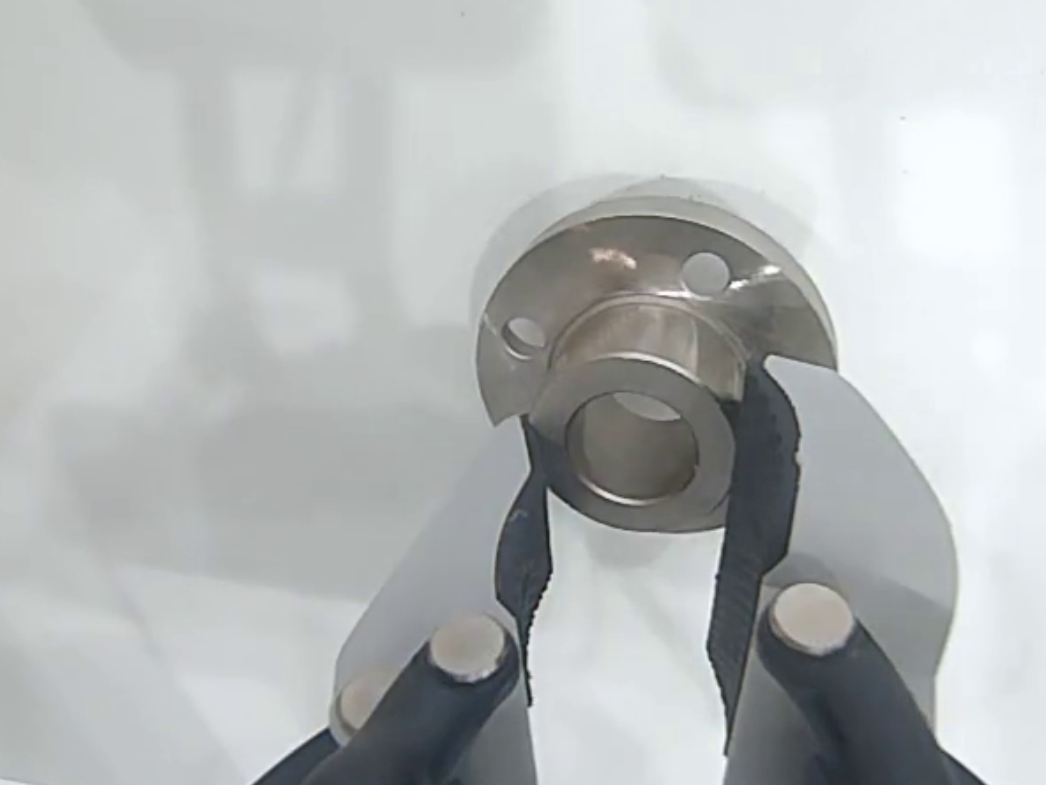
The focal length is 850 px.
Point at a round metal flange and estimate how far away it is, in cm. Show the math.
Position in the image: (621, 331)
Endpoints: (518, 259), (728, 413)
Apparent span = √((728 - 518)² + (413 - 259)²) = 260 px
Physical span ≈ 3.9 cm
Depth = focal length · physical span / apparent span = 850 · 3.9 / 260 = 12.8 cm
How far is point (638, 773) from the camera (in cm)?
21.8
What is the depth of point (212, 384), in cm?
16.6
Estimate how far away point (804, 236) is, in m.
0.132
